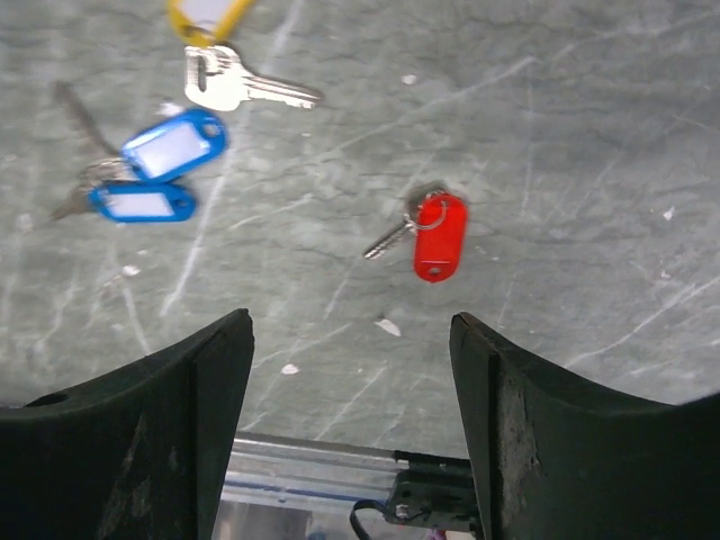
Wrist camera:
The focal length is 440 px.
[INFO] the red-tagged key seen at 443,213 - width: 0.022 metres.
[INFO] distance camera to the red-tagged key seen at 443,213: 0.200 metres.
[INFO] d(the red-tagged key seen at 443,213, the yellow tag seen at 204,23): 0.121 metres.
